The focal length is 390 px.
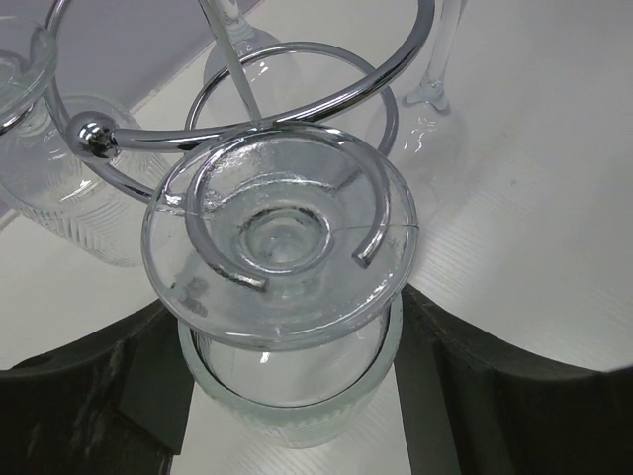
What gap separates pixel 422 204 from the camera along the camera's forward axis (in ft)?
1.18

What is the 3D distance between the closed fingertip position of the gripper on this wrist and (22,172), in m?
0.13

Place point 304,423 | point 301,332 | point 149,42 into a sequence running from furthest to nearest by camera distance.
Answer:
point 149,42 → point 304,423 → point 301,332

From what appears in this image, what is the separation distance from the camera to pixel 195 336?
108 millimetres

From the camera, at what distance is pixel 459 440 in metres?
0.08

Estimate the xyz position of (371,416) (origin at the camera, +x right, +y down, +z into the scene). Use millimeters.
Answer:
(40, 134, 297)

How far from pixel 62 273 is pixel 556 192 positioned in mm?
473

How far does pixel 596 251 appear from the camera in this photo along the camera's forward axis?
1.065 feet

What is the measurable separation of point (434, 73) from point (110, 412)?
0.22 metres

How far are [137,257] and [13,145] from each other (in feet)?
0.28

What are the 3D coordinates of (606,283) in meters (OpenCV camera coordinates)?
(0.236, 0.034, 0.314)

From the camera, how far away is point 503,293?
0.32 metres

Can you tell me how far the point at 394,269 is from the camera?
0.09 m

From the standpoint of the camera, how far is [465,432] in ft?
0.24

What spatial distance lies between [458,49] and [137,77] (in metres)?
0.36

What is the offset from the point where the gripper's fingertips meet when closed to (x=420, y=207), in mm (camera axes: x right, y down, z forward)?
(100, -51, 209)

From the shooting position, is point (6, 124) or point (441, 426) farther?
point (6, 124)

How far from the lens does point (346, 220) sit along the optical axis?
95 mm

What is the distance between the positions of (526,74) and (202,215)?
42.8cm

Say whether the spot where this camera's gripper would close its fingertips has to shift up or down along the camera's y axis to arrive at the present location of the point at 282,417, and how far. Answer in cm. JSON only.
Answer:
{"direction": "down", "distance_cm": 2.9}

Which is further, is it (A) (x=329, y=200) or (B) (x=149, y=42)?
(B) (x=149, y=42)

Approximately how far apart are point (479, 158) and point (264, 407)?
13.28 inches

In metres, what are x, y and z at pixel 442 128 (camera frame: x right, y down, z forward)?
(0.085, -0.078, 0.265)

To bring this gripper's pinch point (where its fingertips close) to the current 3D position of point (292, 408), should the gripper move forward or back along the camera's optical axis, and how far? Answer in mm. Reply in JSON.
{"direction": "back", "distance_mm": 42}

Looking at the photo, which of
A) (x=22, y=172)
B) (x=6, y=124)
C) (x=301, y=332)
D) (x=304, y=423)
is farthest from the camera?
(x=22, y=172)

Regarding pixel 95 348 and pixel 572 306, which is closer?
pixel 95 348

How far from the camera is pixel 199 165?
10.0 cm
